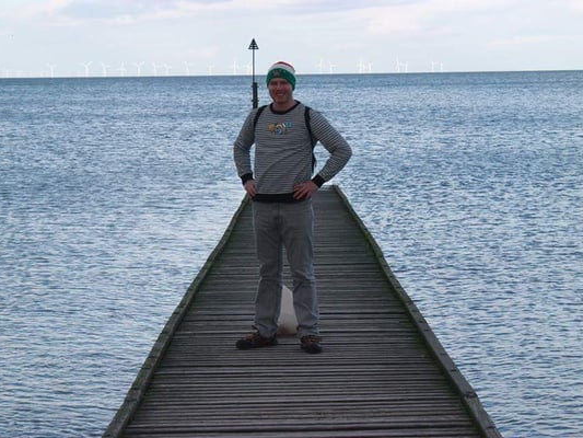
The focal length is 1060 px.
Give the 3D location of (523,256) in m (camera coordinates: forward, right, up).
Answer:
(23.18, 5.06, -0.82)

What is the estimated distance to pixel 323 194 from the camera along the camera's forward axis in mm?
26251

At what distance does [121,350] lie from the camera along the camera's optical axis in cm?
1547

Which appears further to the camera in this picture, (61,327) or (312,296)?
(61,327)

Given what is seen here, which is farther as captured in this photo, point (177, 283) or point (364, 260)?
point (177, 283)

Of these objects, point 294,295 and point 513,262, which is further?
point 513,262

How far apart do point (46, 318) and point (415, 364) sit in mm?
10226

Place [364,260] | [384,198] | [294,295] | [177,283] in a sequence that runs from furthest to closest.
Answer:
[384,198], [177,283], [364,260], [294,295]

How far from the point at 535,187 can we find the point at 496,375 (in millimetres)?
25193

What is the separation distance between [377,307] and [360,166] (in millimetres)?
35581

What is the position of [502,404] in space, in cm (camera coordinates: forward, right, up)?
(1308, 260, -228)

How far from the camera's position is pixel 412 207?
31834 mm

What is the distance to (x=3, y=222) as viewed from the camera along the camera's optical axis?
2972 centimetres

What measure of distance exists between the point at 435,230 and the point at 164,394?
63.9ft

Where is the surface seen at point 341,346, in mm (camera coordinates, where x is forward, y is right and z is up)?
(9501, 450, -1139)

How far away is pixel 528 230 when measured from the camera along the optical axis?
89.8 feet

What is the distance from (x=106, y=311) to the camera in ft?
59.6

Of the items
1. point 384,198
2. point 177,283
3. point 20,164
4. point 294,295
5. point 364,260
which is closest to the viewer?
point 294,295

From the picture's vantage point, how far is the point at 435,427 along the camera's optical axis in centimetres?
722

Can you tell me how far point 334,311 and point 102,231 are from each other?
17419 millimetres

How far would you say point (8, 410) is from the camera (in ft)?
42.2

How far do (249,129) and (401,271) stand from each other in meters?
13.0

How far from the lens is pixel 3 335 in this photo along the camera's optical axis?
16.6m
